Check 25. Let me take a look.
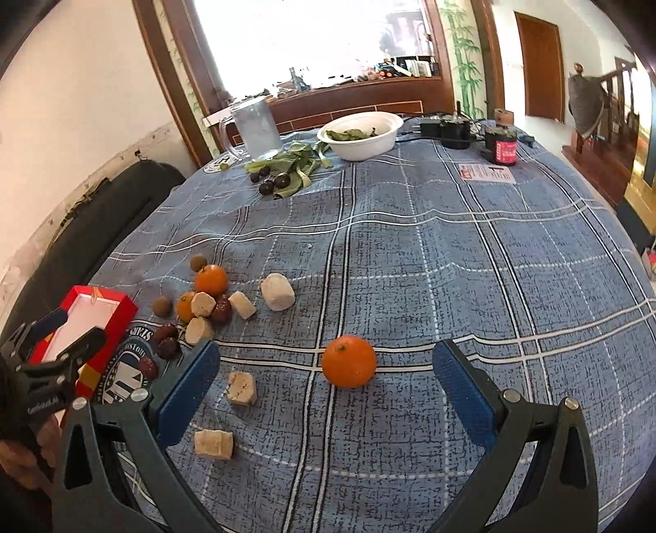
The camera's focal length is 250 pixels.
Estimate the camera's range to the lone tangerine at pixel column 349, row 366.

I'd say 5.4 inches.

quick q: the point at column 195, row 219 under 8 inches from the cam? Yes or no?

no

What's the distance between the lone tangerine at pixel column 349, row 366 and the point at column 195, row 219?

About 14.4 inches apart.

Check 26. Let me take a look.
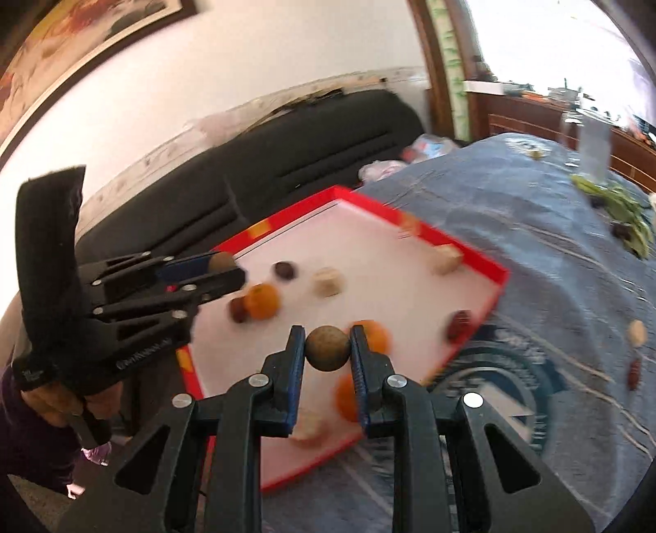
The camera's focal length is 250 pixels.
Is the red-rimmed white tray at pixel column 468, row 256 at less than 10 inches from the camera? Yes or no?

yes

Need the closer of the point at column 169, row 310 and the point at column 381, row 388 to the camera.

That would be the point at column 381, row 388.

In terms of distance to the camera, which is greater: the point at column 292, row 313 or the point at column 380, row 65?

the point at column 380, row 65

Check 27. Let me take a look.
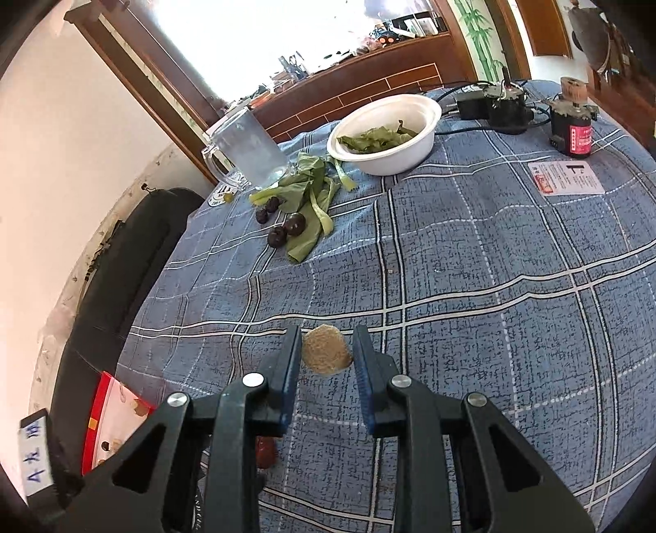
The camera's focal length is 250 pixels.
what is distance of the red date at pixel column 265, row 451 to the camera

That's 5.8 inches.

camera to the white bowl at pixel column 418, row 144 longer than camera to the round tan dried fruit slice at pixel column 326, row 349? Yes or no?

yes

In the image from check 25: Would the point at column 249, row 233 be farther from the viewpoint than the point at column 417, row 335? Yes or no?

yes

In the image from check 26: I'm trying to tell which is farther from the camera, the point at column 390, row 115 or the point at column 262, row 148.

The point at column 390, row 115 is further away.

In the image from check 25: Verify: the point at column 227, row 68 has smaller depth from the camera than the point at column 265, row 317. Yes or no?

no

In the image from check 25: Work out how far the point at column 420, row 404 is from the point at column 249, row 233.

Roughly 10.6 inches in a straight line.

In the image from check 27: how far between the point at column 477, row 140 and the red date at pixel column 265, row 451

It comes to 15.1 inches.

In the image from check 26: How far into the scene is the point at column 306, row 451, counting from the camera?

Roughly 5.3 inches.

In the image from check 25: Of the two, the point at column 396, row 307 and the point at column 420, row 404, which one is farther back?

That would be the point at column 396, row 307.

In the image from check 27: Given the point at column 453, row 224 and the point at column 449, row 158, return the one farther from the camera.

The point at column 449, row 158, by depth.

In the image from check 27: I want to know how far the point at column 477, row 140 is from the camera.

9.3 inches from the camera.

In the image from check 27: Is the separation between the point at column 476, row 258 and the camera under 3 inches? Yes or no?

no

